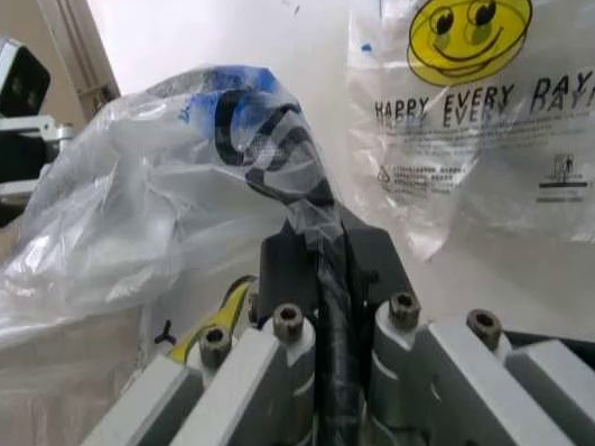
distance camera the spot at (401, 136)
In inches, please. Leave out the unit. 17.1
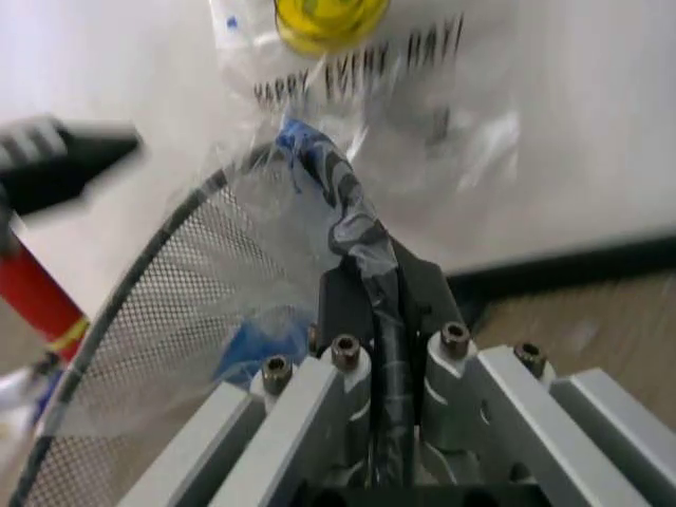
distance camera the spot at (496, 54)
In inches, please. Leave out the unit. 12.4
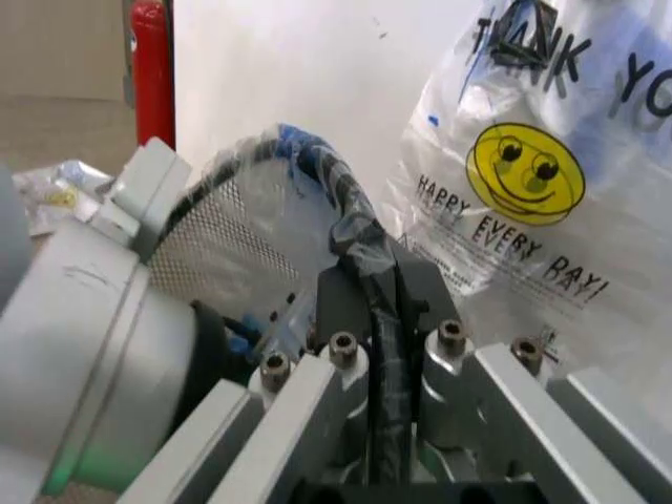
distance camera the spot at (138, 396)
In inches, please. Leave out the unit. 4.8
